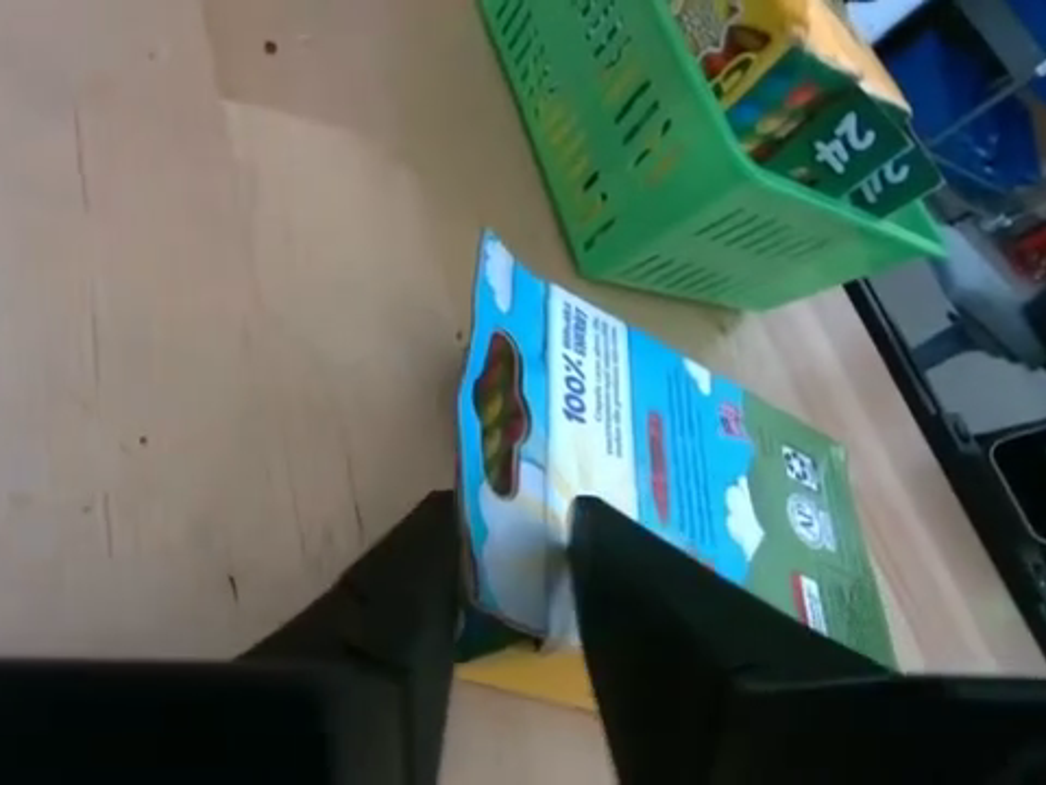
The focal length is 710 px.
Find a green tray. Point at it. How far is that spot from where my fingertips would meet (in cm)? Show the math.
Where the fingertips would meet: pixel (506, 522), depth ≈ 11.0 cm
Green tray: pixel (650, 149), depth ≈ 17.4 cm
Forward = object depth − fingertip depth = 17.4 − 11.0 = 6.4 cm
Right of the fingertips ≈ 4.2 cm
Down from the fingertips ≈ -8.1 cm
Total distance = √(forward² + right² + down²) = √(6.4² + 4.2² + (-8.1)²) = 11.1 cm
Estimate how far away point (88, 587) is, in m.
0.08
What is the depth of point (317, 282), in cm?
12.6
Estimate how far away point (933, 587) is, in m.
0.23
